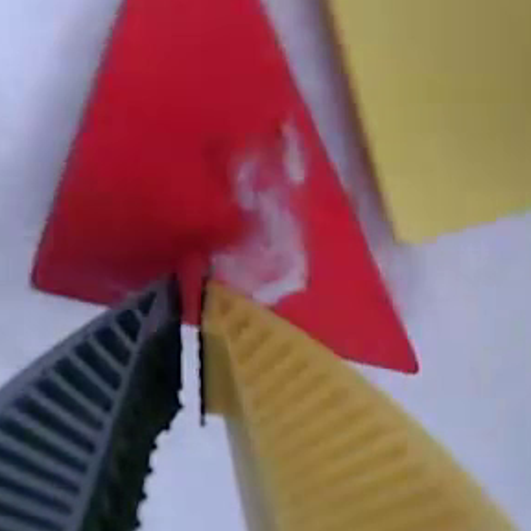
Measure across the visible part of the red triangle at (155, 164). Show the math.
Real size ≈ 4.3 cm
Endpoints: (51, 209), (304, 101)
Apparent size = √((304 - 51)² + (209 - 101)²) = 275 px
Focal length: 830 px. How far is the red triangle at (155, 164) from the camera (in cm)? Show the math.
Depth = focal length · real size / apparent size = 830 · 4.3 / 275 = 13.0 cm
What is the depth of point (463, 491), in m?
0.089
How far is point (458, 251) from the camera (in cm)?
14.2
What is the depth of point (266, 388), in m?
0.106
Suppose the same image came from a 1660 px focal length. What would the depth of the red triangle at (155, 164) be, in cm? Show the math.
Depth = focal length · real size / apparent size = 1660 · 4.3 / 275 = 26.0 cm
